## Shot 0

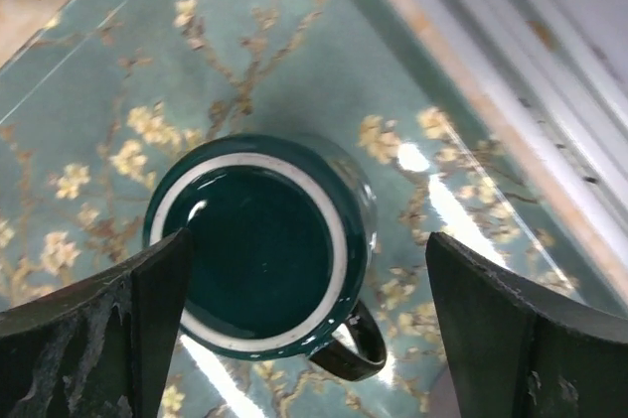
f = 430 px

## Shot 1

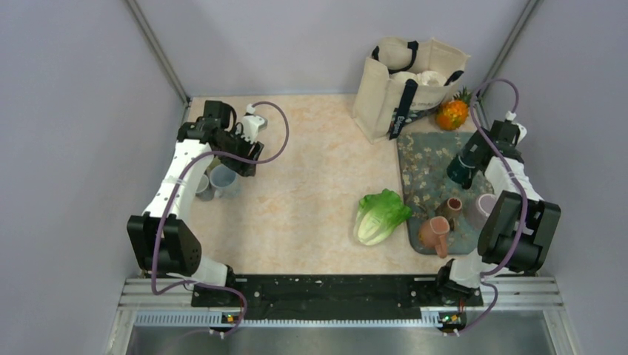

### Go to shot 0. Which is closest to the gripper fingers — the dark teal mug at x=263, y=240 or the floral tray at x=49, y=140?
The dark teal mug

